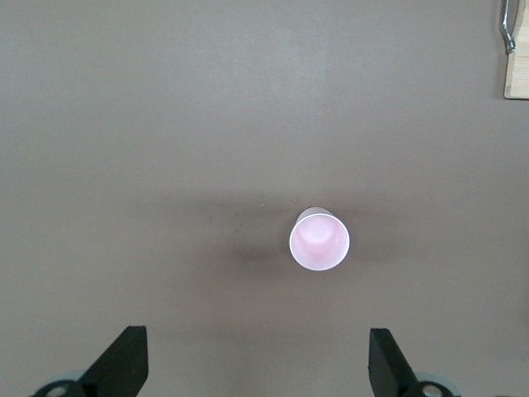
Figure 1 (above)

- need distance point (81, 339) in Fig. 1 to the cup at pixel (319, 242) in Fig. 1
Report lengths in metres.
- 0.415 m
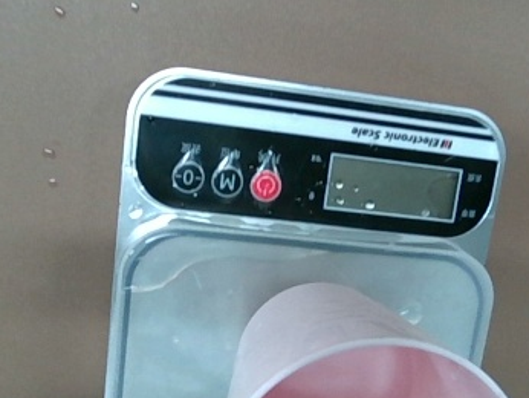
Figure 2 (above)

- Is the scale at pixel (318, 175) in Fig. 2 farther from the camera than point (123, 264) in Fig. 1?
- no
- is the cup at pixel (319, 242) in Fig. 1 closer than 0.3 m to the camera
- no
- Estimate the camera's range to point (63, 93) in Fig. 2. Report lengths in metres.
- 0.233 m
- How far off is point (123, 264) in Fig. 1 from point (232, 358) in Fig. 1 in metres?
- 0.230 m
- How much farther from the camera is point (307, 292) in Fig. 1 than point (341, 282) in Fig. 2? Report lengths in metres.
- 0.359 m
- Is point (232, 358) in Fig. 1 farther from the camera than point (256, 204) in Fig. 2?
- yes
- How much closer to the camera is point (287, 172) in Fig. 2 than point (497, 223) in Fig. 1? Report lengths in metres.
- 0.317 m
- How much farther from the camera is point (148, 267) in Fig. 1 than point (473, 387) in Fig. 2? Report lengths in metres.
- 0.437 m
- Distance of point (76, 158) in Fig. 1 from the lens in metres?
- 0.571 m
